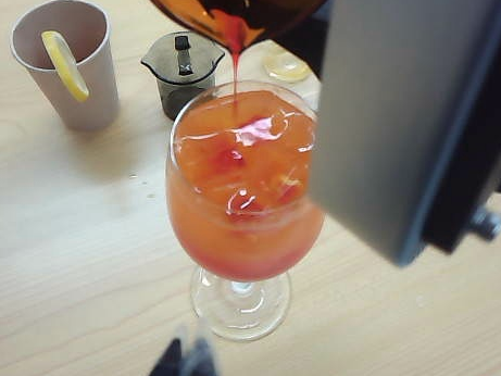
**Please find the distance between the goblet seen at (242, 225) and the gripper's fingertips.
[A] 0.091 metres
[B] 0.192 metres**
[A] 0.091 metres

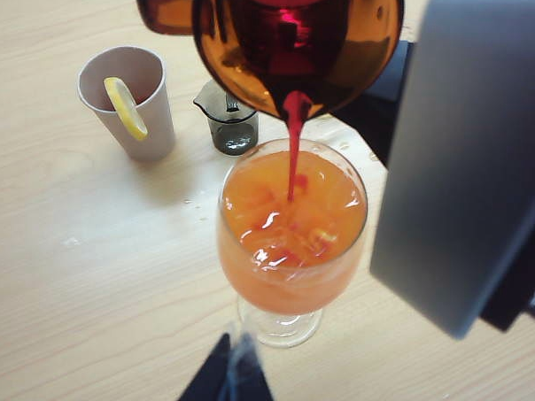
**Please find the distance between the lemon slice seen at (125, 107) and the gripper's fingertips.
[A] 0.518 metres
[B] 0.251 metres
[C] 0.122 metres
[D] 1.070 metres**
[B] 0.251 metres

